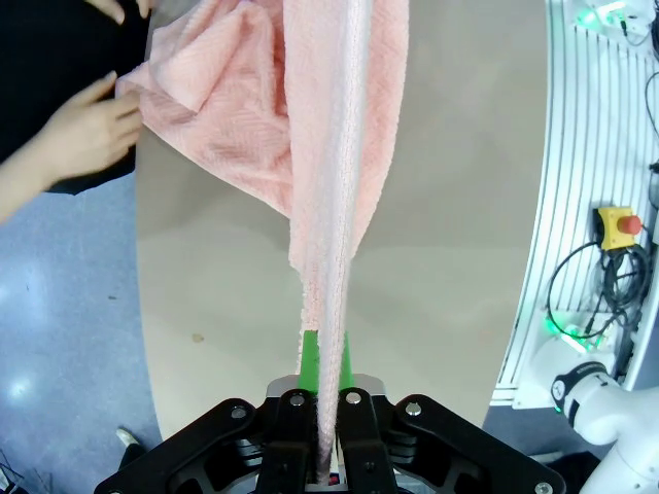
Q: Say the depth of pixel [599, 49]. Measure in millimetres.
A: Roughly 535 millimeters from the viewpoint.
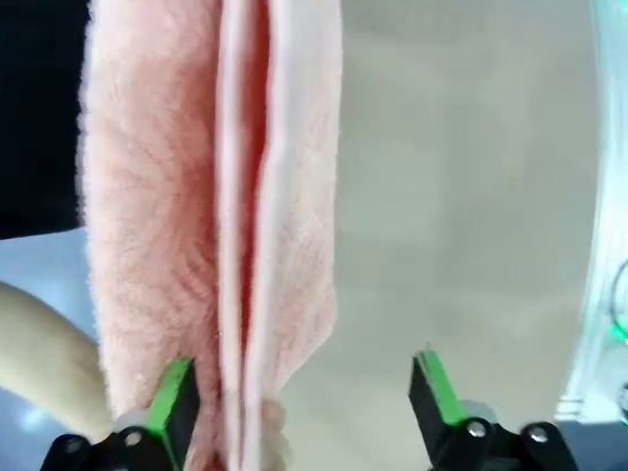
Q: Say the depth of pixel [308, 386]. Measure in millimetres.
A: Roughly 601 millimeters from the viewpoint.
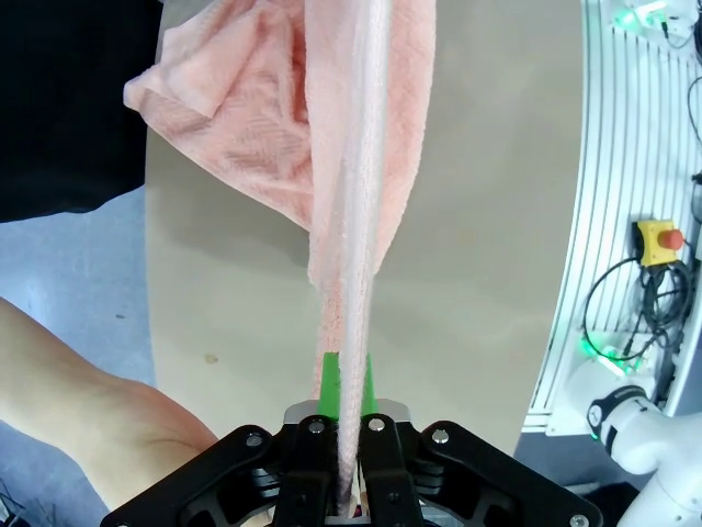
Q: Say the depth of pixel [47, 220]. Measure in millimetres.
A: Roughly 1433 millimeters from the viewpoint.
